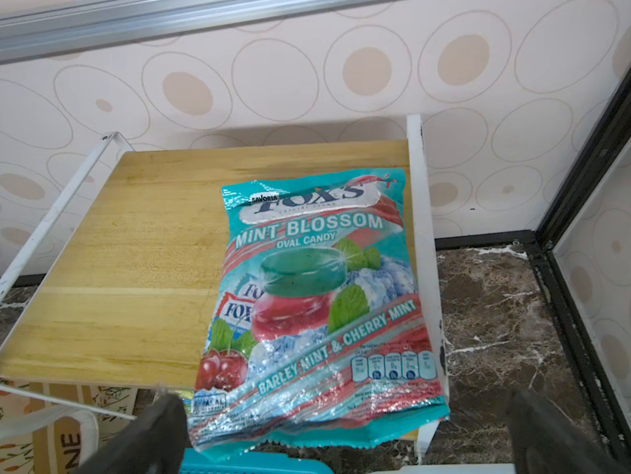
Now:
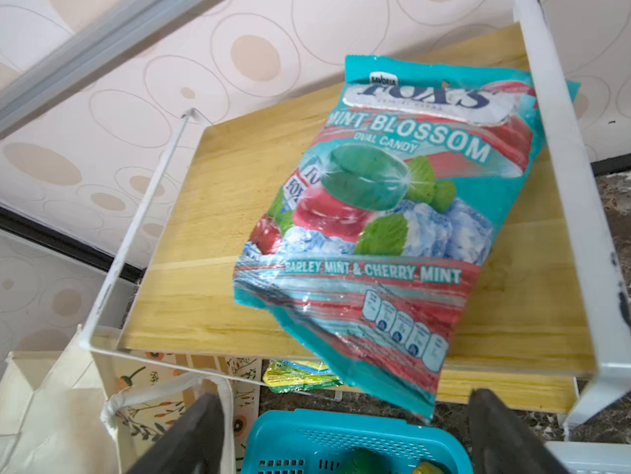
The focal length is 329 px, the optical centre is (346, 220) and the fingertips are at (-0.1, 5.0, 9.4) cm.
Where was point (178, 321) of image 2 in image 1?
[73, 350]
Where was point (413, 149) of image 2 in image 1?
[333, 236]
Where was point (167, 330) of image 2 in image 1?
[58, 358]
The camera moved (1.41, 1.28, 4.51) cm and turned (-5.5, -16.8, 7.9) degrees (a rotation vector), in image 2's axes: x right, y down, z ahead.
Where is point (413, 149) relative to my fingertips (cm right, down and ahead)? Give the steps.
Match in image 1: (333, 236)
Lens distortion: small, but non-square pixels can throw off triangulation
Estimated depth ≈ 15.4 cm
Right of the camera ≈ 3.1 cm
Down from the camera ≈ -3.1 cm
Offset = (right, down, depth) - fingertips = (3.1, -3.1, 15.4) - (-0.1, 5.0, 9.4) = (3.2, -8.1, 6.0) cm
Would the fingertips close on that exact spot? no
